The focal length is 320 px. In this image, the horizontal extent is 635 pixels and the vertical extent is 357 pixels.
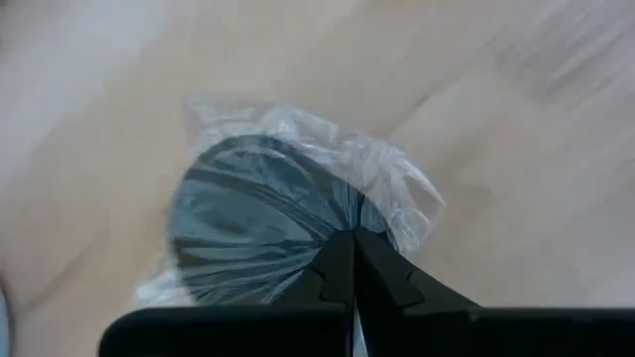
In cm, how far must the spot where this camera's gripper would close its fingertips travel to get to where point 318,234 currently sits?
1.6

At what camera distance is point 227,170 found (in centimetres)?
12.7

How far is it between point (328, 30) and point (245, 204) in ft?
0.248

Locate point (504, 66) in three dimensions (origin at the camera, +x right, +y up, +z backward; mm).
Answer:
(69, 43, -119)

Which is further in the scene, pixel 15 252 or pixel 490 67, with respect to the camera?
pixel 15 252

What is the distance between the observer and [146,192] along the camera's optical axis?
0.134 meters

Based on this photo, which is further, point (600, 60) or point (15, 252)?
point (15, 252)

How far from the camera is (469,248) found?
4.74 inches

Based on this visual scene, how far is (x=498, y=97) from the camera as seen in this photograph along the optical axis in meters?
0.119

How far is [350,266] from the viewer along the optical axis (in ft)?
0.252

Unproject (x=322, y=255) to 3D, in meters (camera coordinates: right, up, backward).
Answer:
(0.001, -0.019, -0.083)

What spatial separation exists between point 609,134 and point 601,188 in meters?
0.020

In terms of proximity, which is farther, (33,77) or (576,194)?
(33,77)

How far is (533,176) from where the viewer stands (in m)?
0.118

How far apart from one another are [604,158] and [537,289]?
53mm

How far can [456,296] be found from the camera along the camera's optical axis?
6.3 centimetres

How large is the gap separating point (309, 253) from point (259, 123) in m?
0.054

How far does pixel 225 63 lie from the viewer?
130 mm

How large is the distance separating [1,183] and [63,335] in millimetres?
72

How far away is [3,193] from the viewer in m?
0.141

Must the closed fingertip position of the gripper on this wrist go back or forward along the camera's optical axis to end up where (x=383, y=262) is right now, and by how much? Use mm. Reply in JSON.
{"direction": "back", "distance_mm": 31}

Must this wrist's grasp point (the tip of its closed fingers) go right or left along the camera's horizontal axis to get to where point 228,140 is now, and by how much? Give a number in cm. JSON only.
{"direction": "left", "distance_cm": 4.6}

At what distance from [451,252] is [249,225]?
0.078 m

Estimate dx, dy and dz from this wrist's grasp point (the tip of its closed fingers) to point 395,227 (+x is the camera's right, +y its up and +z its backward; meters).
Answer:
(0.018, 0.002, -0.010)

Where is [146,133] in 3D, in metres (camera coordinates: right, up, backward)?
(-0.073, 0.020, -0.133)
